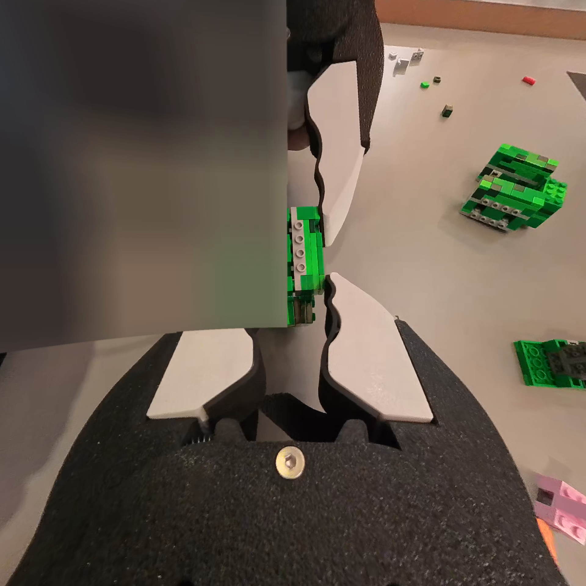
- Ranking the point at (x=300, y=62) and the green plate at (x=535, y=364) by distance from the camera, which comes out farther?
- the green plate at (x=535, y=364)
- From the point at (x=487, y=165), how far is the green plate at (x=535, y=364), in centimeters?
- 18.8 cm
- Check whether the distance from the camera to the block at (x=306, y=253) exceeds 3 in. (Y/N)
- Y
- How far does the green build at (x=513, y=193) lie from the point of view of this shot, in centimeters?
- 20.4 cm
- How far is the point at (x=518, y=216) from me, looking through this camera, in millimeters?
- 213 mm
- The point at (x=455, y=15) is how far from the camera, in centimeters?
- 37.2 cm
